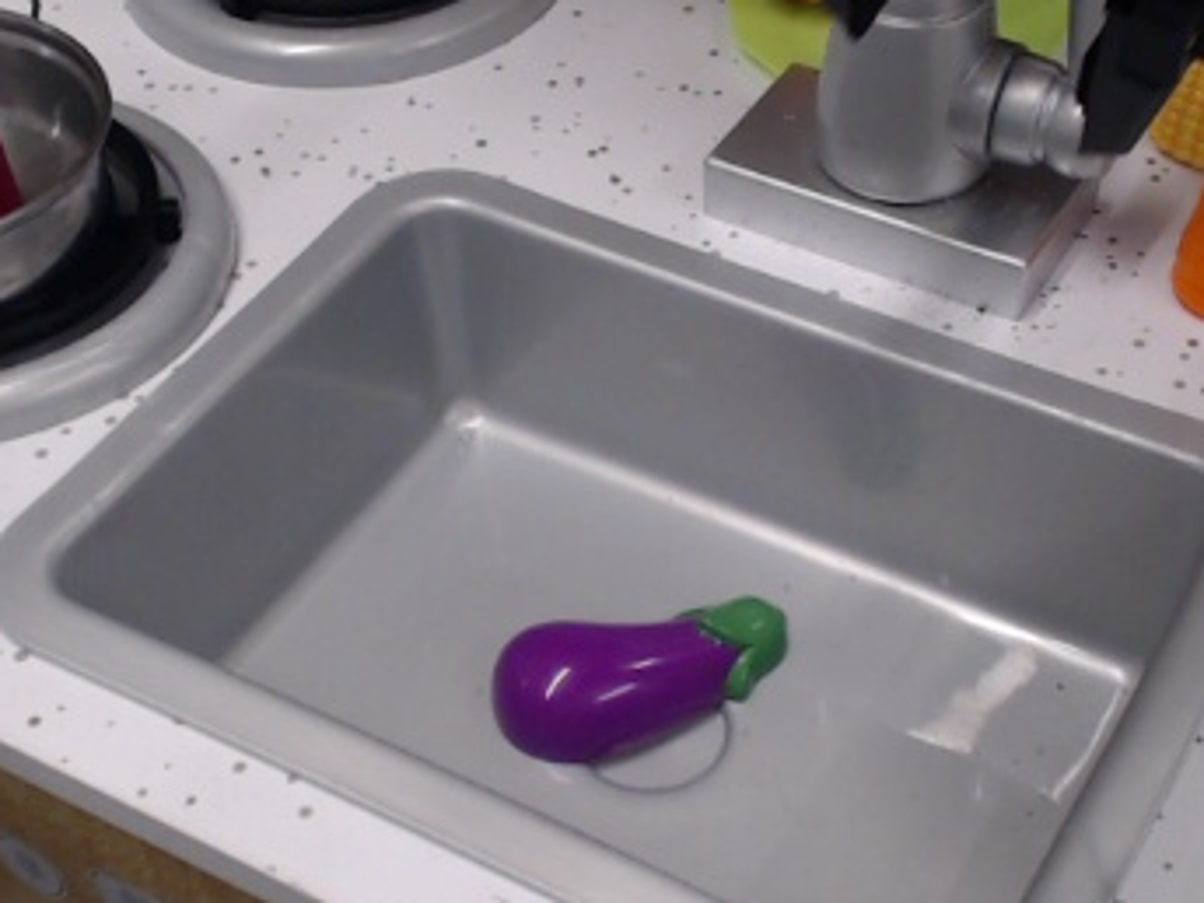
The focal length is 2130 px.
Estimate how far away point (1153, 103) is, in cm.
37.1
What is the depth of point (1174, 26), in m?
0.350
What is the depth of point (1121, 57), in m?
0.363
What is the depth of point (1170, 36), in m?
0.351
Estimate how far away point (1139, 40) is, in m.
0.356
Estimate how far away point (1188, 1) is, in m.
0.350
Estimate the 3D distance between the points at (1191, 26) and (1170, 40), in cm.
0.4
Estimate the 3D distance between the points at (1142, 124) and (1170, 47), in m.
0.028
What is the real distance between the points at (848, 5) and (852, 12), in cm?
0.4
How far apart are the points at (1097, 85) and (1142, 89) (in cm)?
1.0
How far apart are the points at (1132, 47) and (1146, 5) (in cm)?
1.0
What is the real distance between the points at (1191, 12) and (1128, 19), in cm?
1.0
